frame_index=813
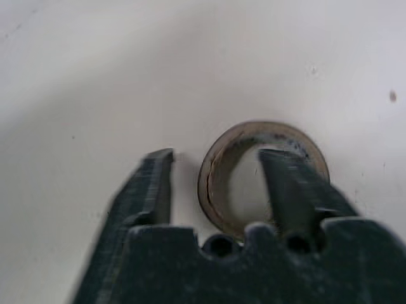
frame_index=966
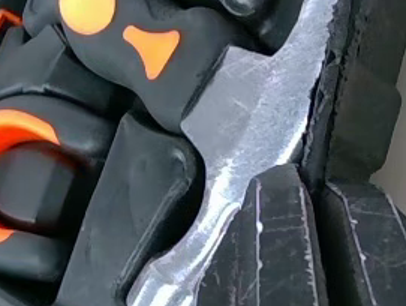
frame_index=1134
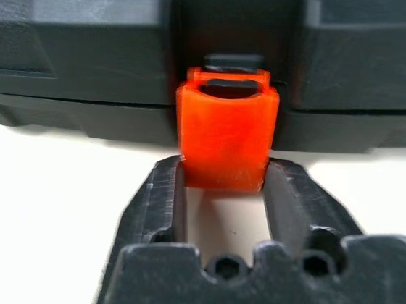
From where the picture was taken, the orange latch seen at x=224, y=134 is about 8.4 centimeters away.
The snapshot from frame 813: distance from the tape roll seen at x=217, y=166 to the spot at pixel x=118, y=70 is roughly 6.8 centimeters
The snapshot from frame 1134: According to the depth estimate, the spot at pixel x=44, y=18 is 7.0 centimeters from the camera.
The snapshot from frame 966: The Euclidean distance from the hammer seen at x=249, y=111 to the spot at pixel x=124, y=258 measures 4.5 centimeters.
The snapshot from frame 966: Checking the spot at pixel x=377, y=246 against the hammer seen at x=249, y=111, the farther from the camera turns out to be the hammer seen at x=249, y=111.
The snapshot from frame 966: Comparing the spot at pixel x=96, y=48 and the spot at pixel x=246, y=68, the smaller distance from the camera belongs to the spot at pixel x=246, y=68.
